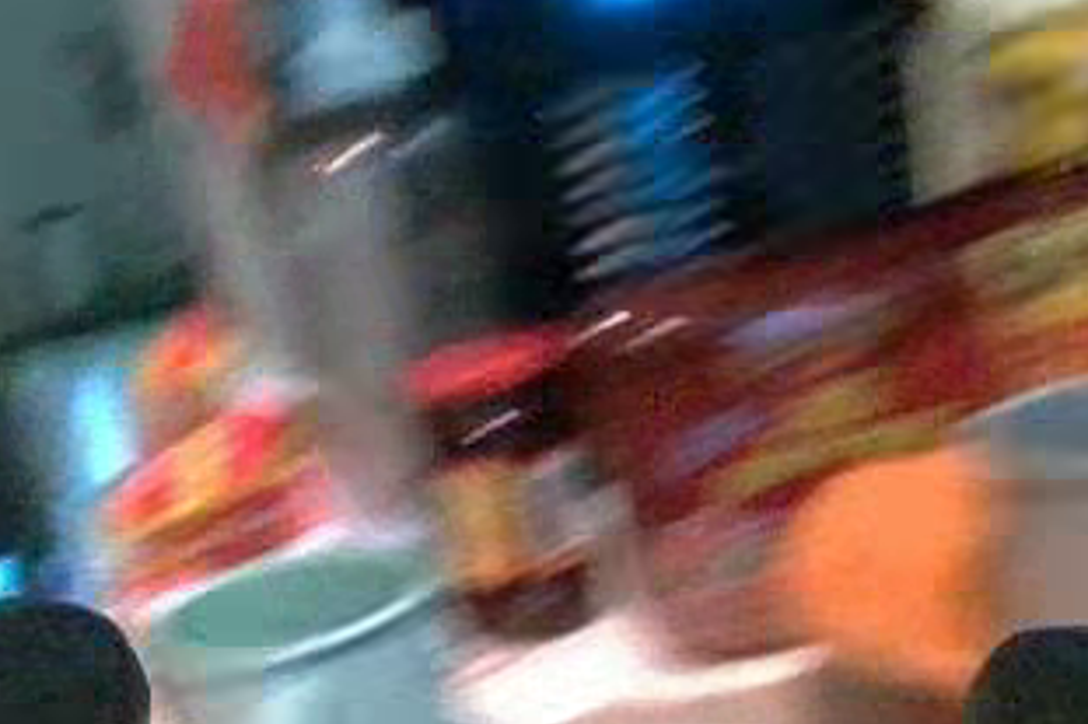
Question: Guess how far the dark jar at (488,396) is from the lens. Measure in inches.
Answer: Its depth is about 19.7in.

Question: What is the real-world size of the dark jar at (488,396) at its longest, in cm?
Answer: Somewhere around 10.9cm.

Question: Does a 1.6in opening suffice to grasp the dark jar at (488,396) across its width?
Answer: no

